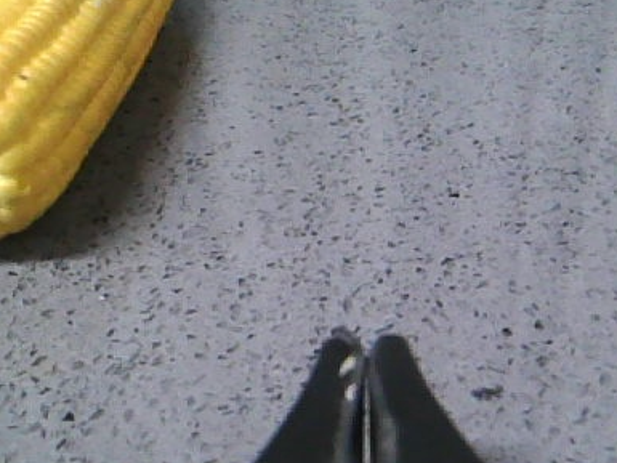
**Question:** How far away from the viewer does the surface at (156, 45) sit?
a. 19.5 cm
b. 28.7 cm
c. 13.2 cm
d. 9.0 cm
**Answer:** b.

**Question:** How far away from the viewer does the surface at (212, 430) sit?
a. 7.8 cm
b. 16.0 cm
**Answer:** b.

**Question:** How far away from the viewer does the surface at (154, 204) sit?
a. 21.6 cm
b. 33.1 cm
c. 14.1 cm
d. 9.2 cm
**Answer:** a.

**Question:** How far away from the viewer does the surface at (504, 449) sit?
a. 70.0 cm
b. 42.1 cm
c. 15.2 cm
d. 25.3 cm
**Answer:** c.

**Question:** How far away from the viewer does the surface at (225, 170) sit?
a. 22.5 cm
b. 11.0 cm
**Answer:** a.

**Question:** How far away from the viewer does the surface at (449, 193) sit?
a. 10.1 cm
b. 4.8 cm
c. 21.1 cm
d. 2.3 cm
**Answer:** c.

